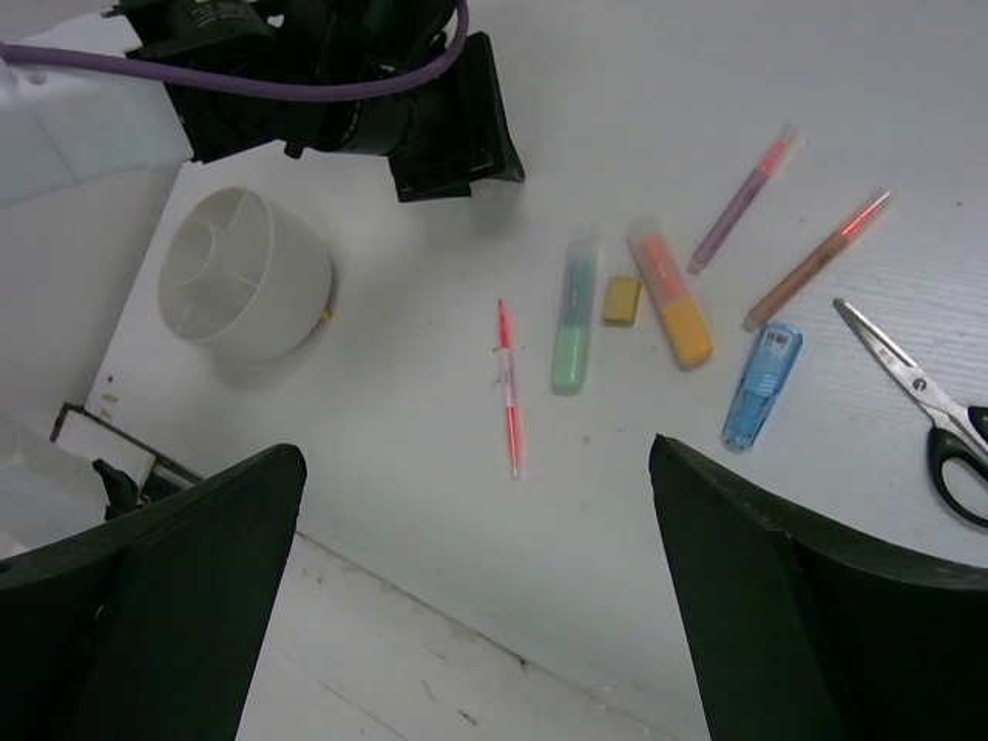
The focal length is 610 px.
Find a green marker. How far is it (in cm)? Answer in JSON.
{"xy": [571, 354], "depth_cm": 44.9}
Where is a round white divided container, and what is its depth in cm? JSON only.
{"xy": [244, 278], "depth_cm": 52.1}
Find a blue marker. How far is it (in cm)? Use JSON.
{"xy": [777, 346], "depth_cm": 38.7}
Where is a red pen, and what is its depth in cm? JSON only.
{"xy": [505, 355], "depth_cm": 48.6}
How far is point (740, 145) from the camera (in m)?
0.442
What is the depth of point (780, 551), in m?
0.081
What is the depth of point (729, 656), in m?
0.100
